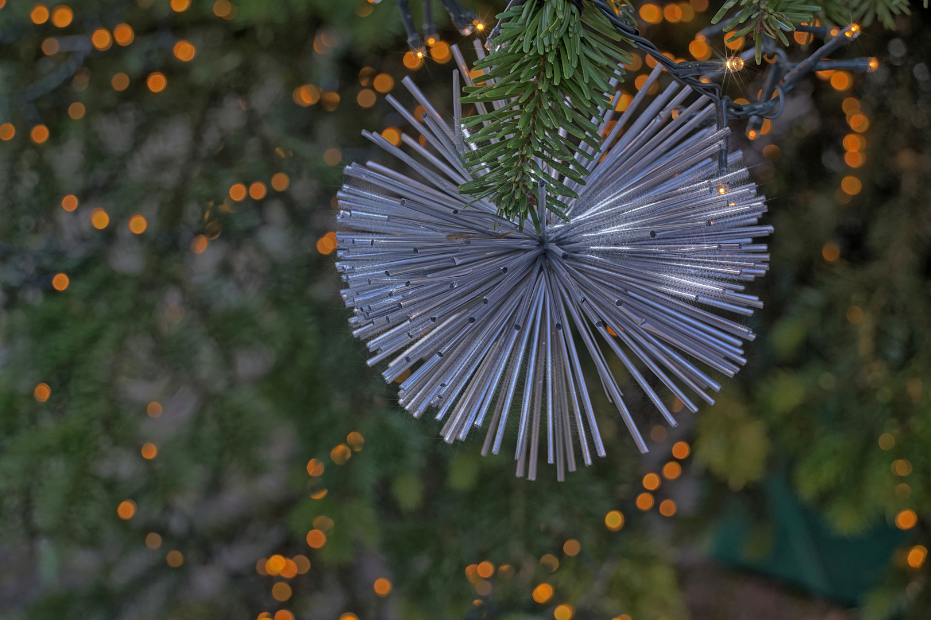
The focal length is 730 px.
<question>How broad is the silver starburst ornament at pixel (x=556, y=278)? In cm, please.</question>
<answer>Something like 14.9 cm.</answer>
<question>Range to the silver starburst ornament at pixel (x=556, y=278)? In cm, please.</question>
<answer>That's 25.1 cm.</answer>
